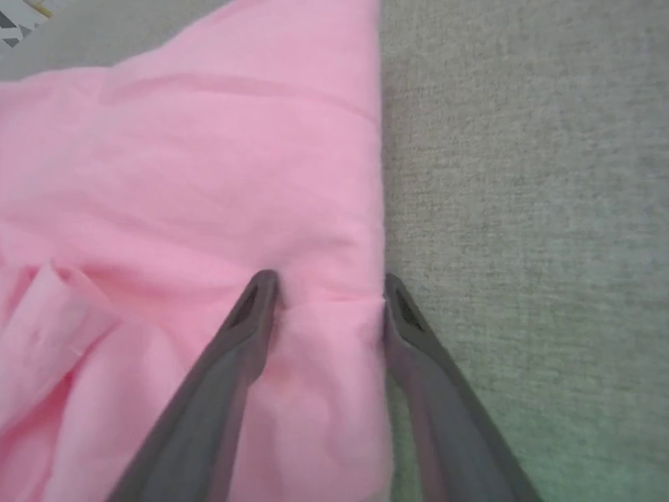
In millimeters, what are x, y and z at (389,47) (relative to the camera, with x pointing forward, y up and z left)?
(126, 74, -20)

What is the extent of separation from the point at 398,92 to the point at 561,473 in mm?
116

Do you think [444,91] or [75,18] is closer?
[444,91]

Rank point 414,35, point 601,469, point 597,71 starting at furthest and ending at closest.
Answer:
point 414,35
point 597,71
point 601,469

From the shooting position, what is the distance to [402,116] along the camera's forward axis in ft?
0.381

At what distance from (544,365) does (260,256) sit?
8.2cm

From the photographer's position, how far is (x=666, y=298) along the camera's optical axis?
0.080m

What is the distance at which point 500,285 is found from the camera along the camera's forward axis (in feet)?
0.306

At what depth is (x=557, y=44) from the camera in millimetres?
104

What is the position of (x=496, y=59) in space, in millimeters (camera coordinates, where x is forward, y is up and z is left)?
(109, 60, -51)

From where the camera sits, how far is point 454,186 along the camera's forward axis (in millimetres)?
104

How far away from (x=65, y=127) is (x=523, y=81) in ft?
0.532

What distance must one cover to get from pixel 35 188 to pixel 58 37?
0.248 m

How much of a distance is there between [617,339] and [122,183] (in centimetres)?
15.1

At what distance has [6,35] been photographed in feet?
3.260

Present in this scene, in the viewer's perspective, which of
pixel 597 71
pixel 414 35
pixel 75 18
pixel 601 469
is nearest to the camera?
pixel 601 469

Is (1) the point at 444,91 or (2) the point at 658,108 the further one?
(1) the point at 444,91

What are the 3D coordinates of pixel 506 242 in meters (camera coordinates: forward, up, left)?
(0.095, 0.002, -0.046)

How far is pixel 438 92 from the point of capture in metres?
0.114

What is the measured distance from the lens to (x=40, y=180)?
121 millimetres

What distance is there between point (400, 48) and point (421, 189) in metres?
0.057

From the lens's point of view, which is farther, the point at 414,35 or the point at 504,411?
the point at 414,35

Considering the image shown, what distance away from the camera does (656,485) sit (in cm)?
7.3
